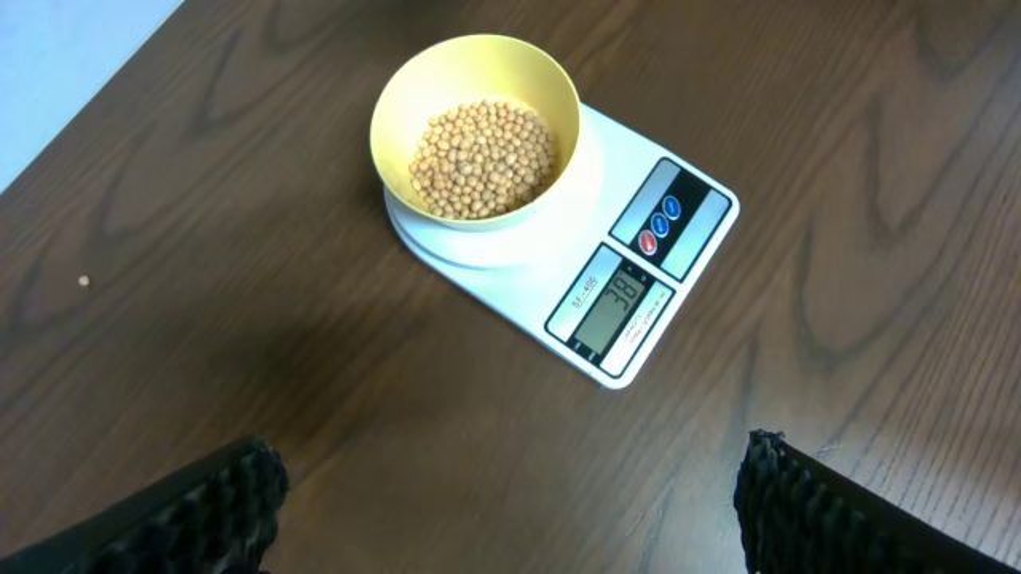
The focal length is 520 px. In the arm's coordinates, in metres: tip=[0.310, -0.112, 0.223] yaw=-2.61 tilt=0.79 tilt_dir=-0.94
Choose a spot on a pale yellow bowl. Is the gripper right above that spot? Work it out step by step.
Pale yellow bowl: pixel (473, 69)
Going straight down, the gripper lands at: (549, 467)
Gap right in the picture ≈ -0.043 m
Gap up in the picture ≈ 0.231 m
Picture right, in the arm's axes = (cos(yaw), sin(yaw)) = (cos(-2.61), sin(-2.61)) = (-0.862, -0.507)
Picture up, in the arm's axes = (-sin(yaw), cos(yaw)) = (0.507, -0.862)
Move = gap right * picture right + gap up * picture up = -0.043 * (-0.862, -0.507) + 0.231 * (0.507, -0.862) = (0.154, -0.177) m
Goal = tip + move = (0.310, -0.112) + (0.154, -0.177) = (0.464, -0.289) m
Length of the move = sqrt(0.154^2 + (-0.177)^2) = 0.235 m
Lined up (within 0.02 m)? 0.235 >= 0.02, so no
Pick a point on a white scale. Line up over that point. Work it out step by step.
White scale: pixel (586, 273)
Going straight down, the gripper lands at: (549, 467)
Gap right in the picture ≈ 0.024 m
Gap up in the picture ≈ 0.114 m
Picture right, in the arm's axes = (cos(yaw), sin(yaw)) = (cos(-2.61), sin(-2.61)) = (-0.862, -0.507)
Picture up, in the arm's axes = (-sin(yaw), cos(yaw)) = (0.507, -0.862)
Move = gap right * picture right + gap up * picture up = 0.024 * (-0.862, -0.507) + 0.114 * (0.507, -0.862) = (0.037, -0.110) m
Goal = tip + move = (0.310, -0.112) + (0.037, -0.110) = (0.347, -0.222) m
Length of the move = sqrt(0.037^2 + (-0.110)^2) = 0.116 m
Lined up before the move (within 0.02 m)? 0.116 >= 0.02, so no
